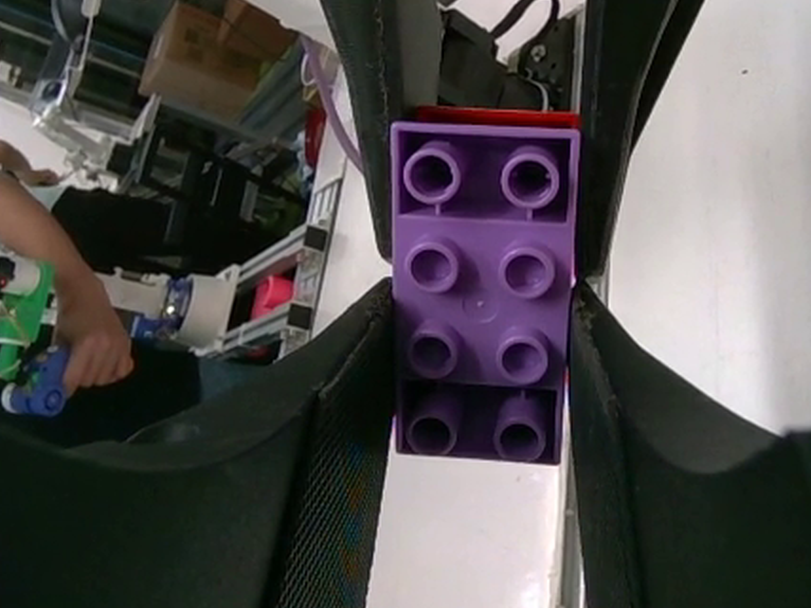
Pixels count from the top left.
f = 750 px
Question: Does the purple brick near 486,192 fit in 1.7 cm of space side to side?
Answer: no

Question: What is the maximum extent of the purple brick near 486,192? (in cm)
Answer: My estimate is 6.3 cm.

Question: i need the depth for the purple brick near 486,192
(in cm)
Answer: I'd estimate 13.4 cm.

